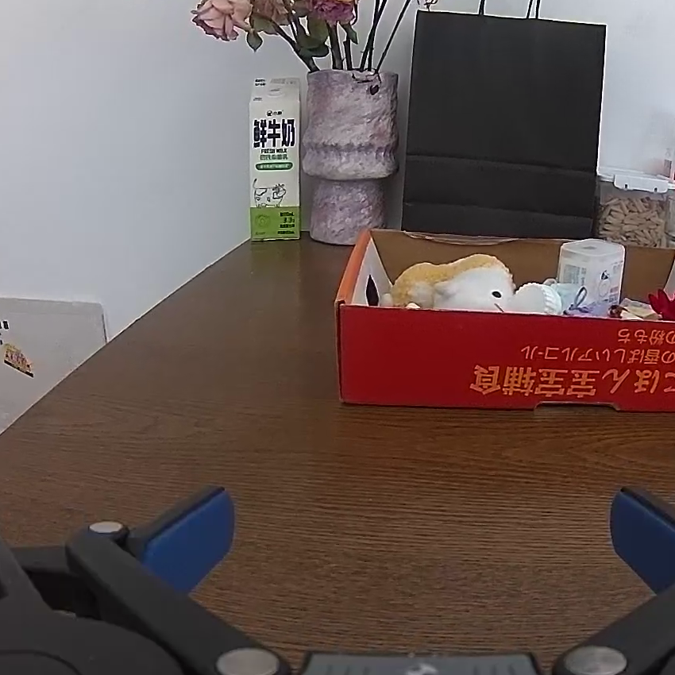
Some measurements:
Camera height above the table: 20 centimetres
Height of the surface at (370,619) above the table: 0 centimetres
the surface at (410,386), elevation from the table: 2 centimetres
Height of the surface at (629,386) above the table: 2 centimetres
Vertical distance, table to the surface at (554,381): 3 centimetres
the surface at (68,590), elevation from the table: 12 centimetres
